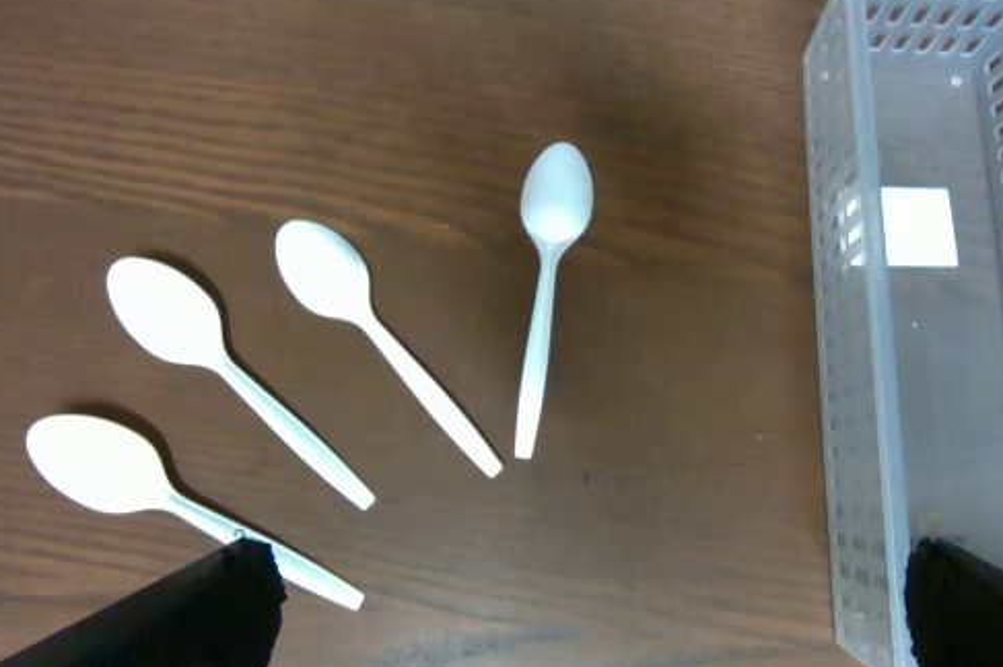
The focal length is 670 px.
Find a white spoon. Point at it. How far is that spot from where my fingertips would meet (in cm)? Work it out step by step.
Where the fingertips would meet: at (578, 577), depth ≈ 9.5 cm
White spoon: at (165, 309), depth ≈ 32.4 cm
Ahead = object depth - fingertip depth = 32.4 - 9.5 = 22.9 cm
Right of the fingertips ≈ -20.4 cm
Down from the fingertips ≈ -4.9 cm
Distance = √(ahead² + right² + down²) = √(22.9² + (-20.4)² + (-4.9)²) = 31.1 cm
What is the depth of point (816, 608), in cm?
31.9
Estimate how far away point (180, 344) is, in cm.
32.3
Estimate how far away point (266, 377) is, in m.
0.327
